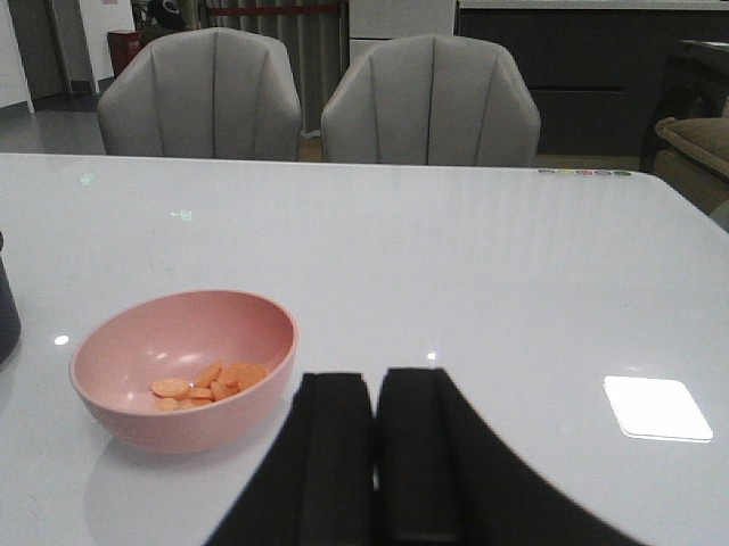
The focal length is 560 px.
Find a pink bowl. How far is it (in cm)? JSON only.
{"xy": [175, 334], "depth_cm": 40.4}
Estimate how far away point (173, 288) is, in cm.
53.6
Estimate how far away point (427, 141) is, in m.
1.296
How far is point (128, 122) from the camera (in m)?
1.299
